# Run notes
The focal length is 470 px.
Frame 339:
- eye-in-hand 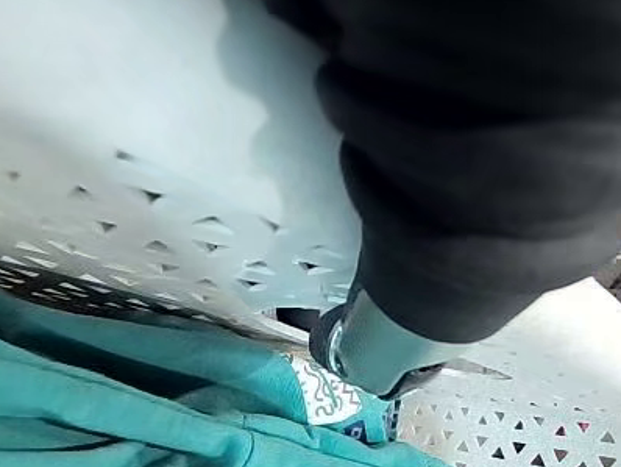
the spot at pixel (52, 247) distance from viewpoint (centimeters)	12.5
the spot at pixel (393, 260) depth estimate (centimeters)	7.7
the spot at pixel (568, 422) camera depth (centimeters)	23.6
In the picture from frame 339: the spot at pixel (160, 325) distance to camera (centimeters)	17.0
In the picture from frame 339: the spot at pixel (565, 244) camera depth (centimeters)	6.4
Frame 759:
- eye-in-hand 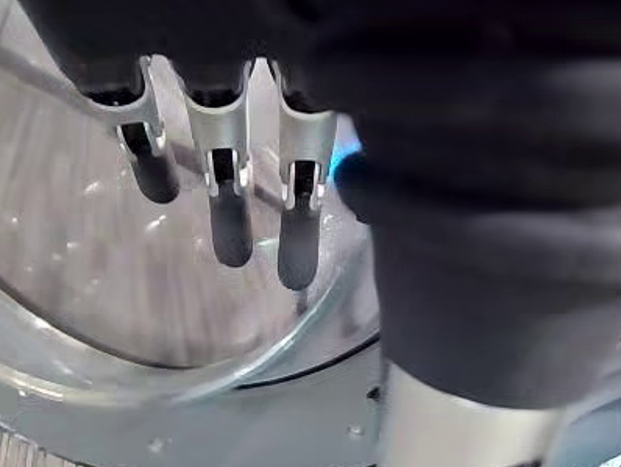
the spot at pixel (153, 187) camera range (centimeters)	14.7
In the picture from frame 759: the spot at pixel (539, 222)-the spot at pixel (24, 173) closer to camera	spot at pixel (539, 222)
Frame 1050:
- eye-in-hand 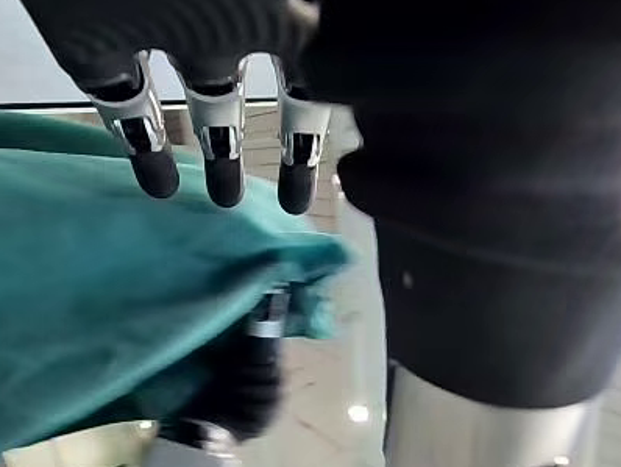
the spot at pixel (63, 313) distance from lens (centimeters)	12.2
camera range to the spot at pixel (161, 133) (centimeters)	12.3
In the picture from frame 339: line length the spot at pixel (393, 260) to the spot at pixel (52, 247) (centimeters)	9.6
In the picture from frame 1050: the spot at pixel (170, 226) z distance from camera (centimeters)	14.9
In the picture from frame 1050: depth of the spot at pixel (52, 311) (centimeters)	12.0
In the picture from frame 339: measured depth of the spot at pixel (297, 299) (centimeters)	12.9
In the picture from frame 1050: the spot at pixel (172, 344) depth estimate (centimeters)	14.2
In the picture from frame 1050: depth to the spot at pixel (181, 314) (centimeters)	14.5
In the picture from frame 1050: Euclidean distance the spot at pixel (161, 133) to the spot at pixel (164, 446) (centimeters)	18.9
